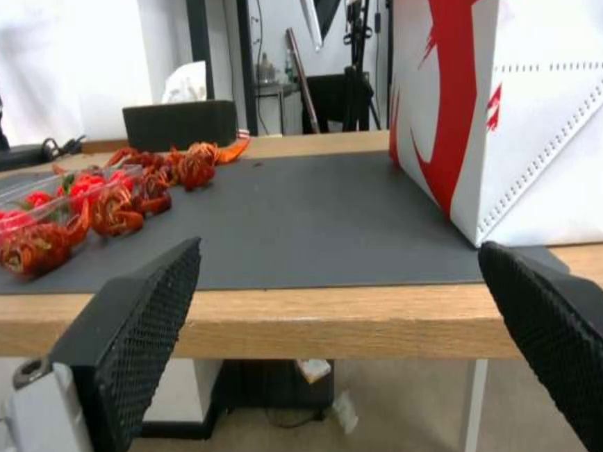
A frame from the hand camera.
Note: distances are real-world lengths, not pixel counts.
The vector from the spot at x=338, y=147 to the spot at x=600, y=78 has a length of 43.7 cm.
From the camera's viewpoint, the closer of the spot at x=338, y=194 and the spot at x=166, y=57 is the spot at x=338, y=194.
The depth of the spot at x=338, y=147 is 62.6 cm.
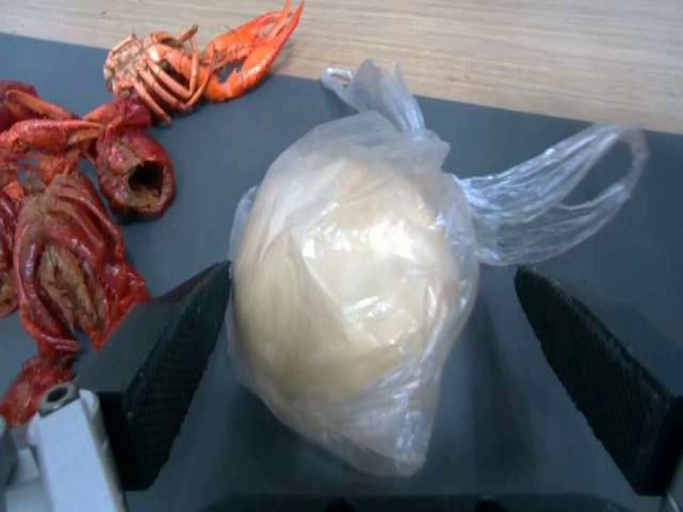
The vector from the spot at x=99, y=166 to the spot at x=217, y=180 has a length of 4.9 cm.
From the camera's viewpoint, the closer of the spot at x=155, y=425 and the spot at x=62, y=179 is the spot at x=155, y=425.
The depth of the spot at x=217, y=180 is 17.3 cm.
